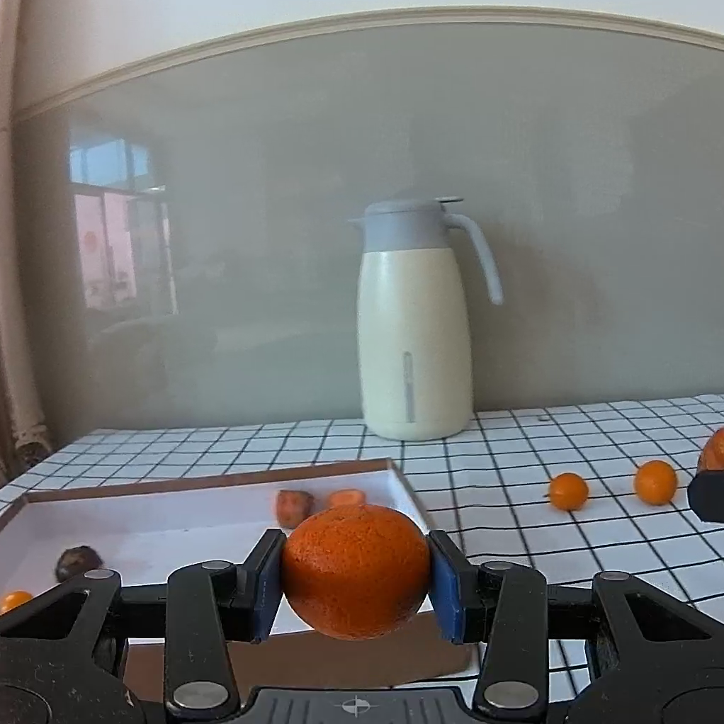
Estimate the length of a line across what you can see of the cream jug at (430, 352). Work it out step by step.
Real size ≈ 27.7 cm
Opposite edges: (430, 197), (430, 440)
Size in the image = 440 - 197 = 243 px
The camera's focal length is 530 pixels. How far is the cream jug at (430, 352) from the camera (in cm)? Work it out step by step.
Distance = focal length · real size / size in the image = 530 · 27.7 / 243 = 60.4 cm
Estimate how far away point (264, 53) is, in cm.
61.6
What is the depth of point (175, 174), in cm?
67.3
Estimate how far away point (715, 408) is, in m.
0.605
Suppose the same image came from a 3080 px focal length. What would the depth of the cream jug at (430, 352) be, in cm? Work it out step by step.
Distance = focal length · real size / size in the image = 3080 · 27.7 / 243 = 351.1 cm
